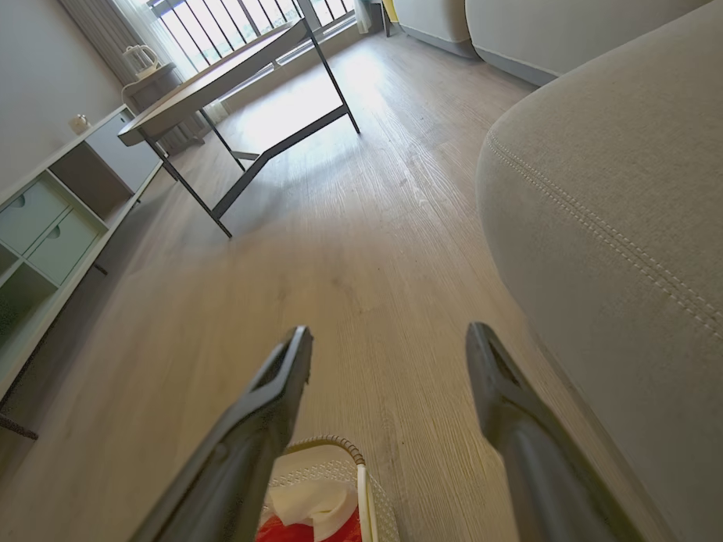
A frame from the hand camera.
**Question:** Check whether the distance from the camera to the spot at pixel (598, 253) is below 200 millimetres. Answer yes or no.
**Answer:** No.

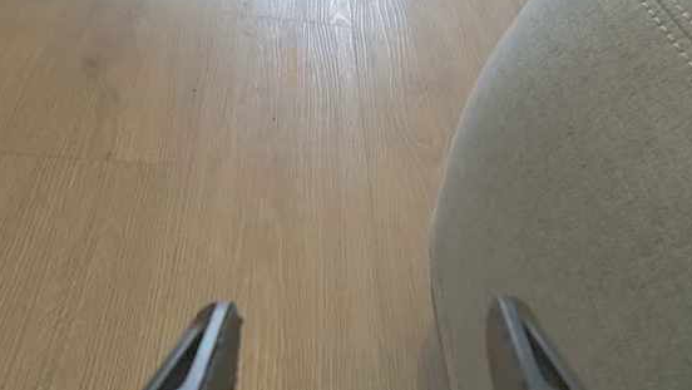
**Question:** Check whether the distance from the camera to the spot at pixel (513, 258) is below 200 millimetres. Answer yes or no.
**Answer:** No.

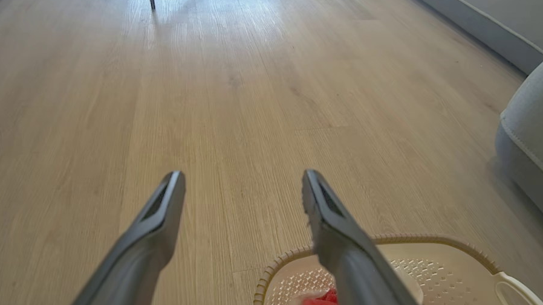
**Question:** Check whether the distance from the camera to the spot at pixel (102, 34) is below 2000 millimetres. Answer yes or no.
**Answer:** Yes.

